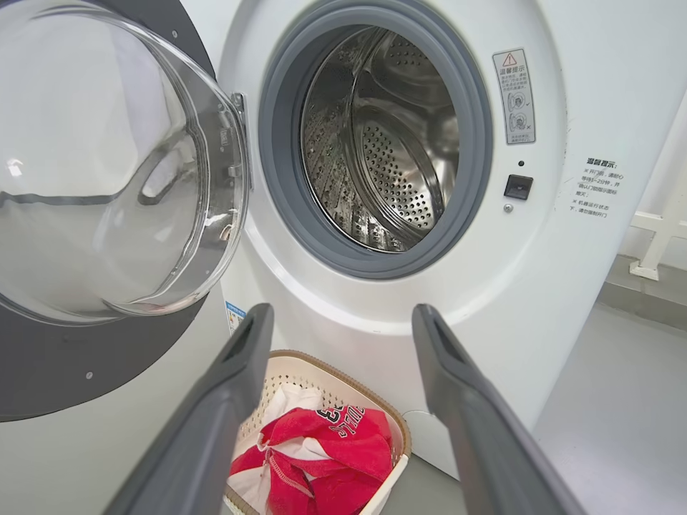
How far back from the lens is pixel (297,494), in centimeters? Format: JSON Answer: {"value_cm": 45.9}
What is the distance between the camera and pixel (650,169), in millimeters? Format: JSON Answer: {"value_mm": 308}
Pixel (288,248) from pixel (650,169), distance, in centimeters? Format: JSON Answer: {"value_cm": 49.6}
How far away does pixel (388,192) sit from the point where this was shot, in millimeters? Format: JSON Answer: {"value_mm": 913}
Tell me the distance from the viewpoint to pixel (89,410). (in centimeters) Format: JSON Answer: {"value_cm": 68.3}
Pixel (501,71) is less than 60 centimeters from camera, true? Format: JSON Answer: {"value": true}
